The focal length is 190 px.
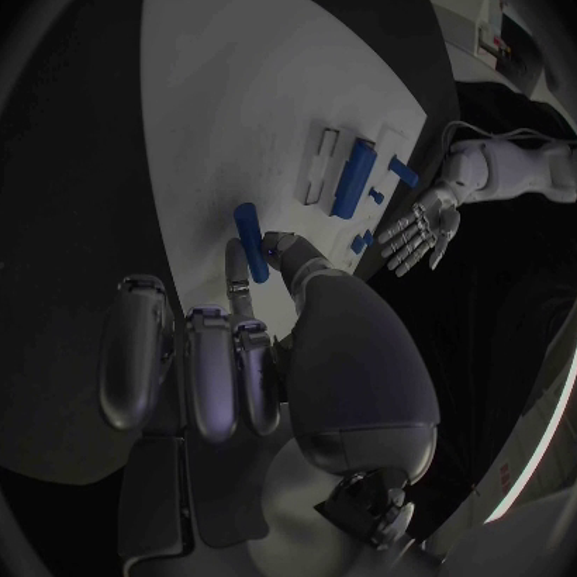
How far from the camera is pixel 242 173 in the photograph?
118 mm

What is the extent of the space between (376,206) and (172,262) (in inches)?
12.40

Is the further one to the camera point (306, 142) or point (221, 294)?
point (221, 294)

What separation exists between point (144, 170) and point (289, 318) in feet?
0.972

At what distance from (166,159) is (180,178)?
0.013 meters

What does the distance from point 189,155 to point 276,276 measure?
0.134m

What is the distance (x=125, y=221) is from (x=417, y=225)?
1.537ft

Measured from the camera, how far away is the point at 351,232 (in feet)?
0.957

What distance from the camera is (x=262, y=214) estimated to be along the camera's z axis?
0.504ft

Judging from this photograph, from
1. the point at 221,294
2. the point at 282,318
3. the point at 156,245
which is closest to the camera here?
the point at 156,245

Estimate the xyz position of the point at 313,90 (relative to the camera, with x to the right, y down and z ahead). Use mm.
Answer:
(19, -113, 107)

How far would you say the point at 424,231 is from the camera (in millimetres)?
348

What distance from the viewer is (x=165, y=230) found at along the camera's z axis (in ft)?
0.336

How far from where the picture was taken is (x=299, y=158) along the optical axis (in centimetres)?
14.0

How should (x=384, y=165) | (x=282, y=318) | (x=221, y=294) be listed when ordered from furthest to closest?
1. (x=282, y=318)
2. (x=384, y=165)
3. (x=221, y=294)

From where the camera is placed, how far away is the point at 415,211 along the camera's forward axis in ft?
1.132

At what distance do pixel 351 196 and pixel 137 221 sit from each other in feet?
0.571

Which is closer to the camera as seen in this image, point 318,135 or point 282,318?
point 318,135

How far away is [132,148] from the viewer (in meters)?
0.065

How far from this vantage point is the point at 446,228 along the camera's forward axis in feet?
0.991

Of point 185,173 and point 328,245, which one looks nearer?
point 185,173

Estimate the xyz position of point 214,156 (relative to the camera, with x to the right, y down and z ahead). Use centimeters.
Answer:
(-4.3, -6.3, 9.7)

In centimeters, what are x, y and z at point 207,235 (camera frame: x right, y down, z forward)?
(-5.9, -3.1, 12.8)
